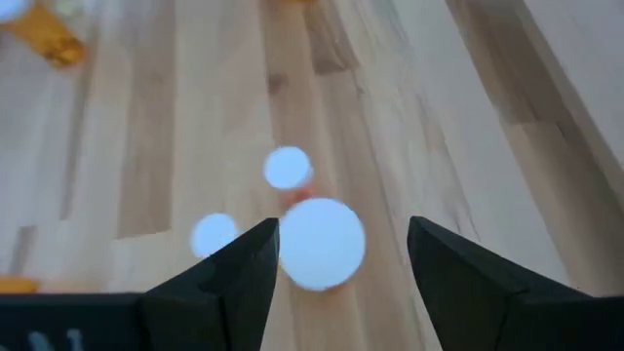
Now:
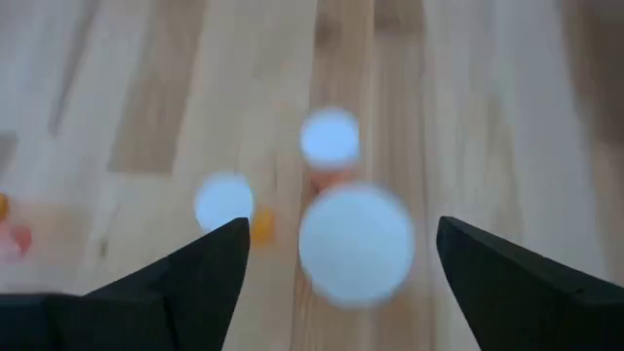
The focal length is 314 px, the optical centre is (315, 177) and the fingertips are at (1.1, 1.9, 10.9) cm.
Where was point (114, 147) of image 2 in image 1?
[119, 216]
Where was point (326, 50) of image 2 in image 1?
[278, 96]
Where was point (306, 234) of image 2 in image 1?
[280, 243]
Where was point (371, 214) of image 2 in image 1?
[328, 219]
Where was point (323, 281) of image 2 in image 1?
[299, 277]
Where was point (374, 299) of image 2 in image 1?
[341, 284]
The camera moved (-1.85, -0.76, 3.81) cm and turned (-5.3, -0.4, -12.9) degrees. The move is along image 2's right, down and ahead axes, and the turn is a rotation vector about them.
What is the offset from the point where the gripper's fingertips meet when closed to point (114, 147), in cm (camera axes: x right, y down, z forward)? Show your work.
Same point in image 1: (119, 216)
Lens distortion: small
With the camera's turn undone = (119, 216) rotated by (5.3, 0.4, 12.9) degrees = (122, 143)
Parallax in x = 122 - 114 = 8 px, too small to triangulate
Estimated depth ≈ 21.5 cm
Right of the camera = (x - centre x) × depth / focal length = (114 - 315) × 21.5 / 314 = -13.8 cm
Down from the camera = (y - centre y) × depth / focal length = (147 - 177) × 21.5 / 314 = -2.1 cm
From the fingertips = (right, down, depth) - fingertips = (-13.8, -2.1, 21.5) - (1.1, 1.9, 10.9) = (-14.9, -4.0, 10.6) cm
Between the fingers? no
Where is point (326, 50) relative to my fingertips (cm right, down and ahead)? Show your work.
Same point in image 1: (278, 96)
Lens distortion: small
With the camera's turn undone = (278, 96) rotated by (5.3, 0.4, 12.9) degrees = (302, 58)
Parallax in x = 302 - 326 = -24 px
Pixels from centre = 302 - 315 = -13 px
Depth = (focal length × move right - pixels from centre × move ahead) / parallax = (314 × (-1.85) - (-13) × 3.81) / (-24) = (-580.9 - (-49.53)) / (-24) = -531.37 / (-24) = 22.1 cm
Right of the camera = (x - centre x) × depth / focal length = (326 - 315) × 22.1 / 314 = 0.8 cm
Down from the camera = (y - centre y) × depth / focal length = (50 - 177) × 22.1 / 314 = -8.9 cm
From the fingertips = (right, down, depth) - fingertips = (0.8, -8.9, 22.1) - (1.1, 1.9, 10.9) = (-0.3, -10.8, 11.2) cm
Between the fingers? no
